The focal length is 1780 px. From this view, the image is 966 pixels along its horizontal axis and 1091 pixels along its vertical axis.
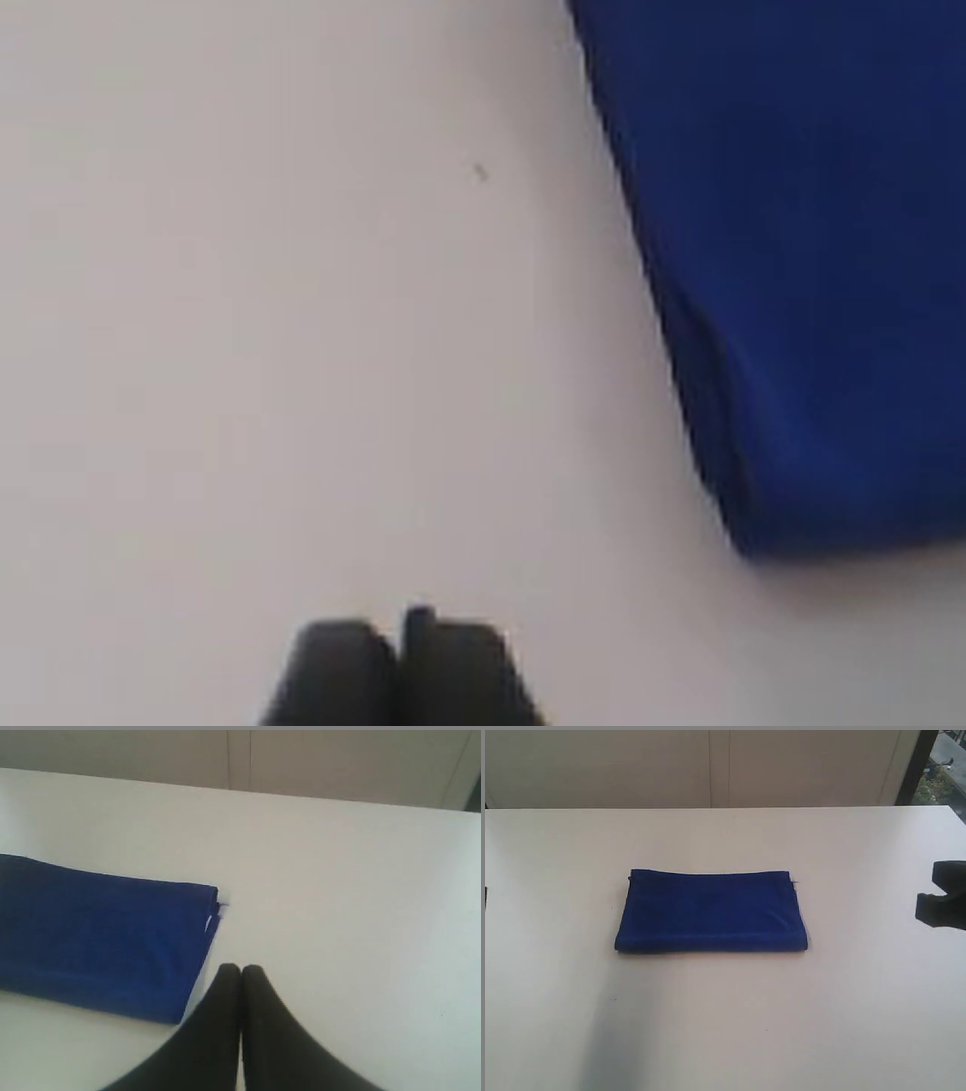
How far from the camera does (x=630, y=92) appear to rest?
38.9 centimetres

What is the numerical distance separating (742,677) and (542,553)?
0.044 m

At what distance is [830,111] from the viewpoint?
0.393 meters

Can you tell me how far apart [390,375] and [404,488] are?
0.026 meters

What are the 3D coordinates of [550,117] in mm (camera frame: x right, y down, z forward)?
(15, -56, 406)

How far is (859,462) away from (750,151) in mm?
75

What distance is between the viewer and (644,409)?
37.2 cm

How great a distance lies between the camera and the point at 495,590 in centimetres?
35.1

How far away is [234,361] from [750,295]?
10.7 cm

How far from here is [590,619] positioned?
13.75 inches

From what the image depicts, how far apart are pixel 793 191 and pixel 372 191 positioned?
3.58 inches

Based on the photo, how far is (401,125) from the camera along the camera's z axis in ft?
1.320

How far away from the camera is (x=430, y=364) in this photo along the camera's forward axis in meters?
0.374

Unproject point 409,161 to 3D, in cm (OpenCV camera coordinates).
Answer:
(-1.7, -4.5, 39.8)

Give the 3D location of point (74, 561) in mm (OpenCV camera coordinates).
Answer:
(-80, 39, 347)

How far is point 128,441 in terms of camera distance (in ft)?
1.180

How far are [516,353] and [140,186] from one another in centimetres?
9.2

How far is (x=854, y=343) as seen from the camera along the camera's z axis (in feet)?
1.206
